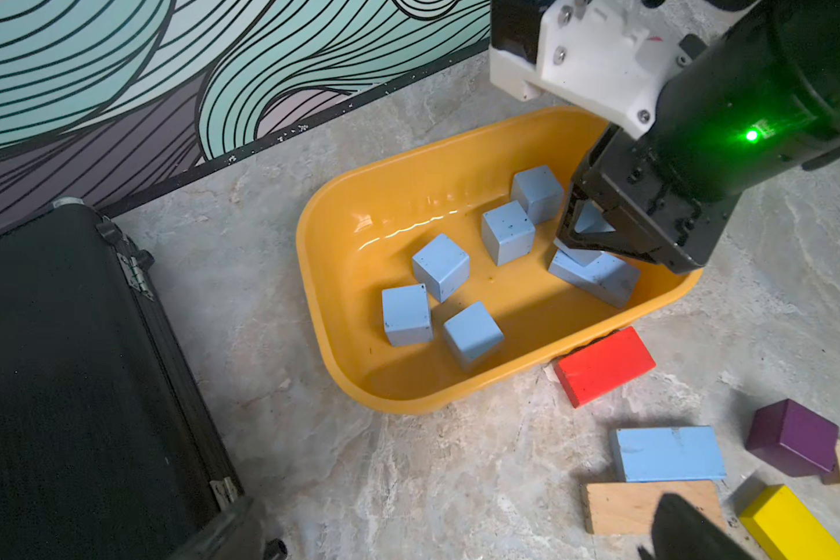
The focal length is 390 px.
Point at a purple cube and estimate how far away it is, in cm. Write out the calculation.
Location: (790, 435)
Endpoints: (778, 469), (812, 411)
Apparent size = sqrt((812 - 778)^2 + (469 - 411)^2) = 67 px
Physical size ≈ 3.9 cm
Depth = focal length * physical size / apparent size = 390 * 3.9 / 67 = 22.7 cm
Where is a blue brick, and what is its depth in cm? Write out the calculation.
Location: (593, 279)
Endpoints: (555, 253), (633, 290)
Apparent size = sqrt((633 - 555)^2 + (290 - 253)^2) = 86 px
Physical size ≈ 6.1 cm
Depth = focal length * physical size / apparent size = 390 * 6.1 / 86 = 27.7 cm
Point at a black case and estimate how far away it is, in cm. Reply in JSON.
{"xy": [26, 413], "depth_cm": 20.4}
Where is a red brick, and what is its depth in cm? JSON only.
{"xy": [603, 364], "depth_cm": 26.3}
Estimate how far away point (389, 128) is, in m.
0.39
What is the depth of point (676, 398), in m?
0.27
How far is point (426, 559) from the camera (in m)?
0.23
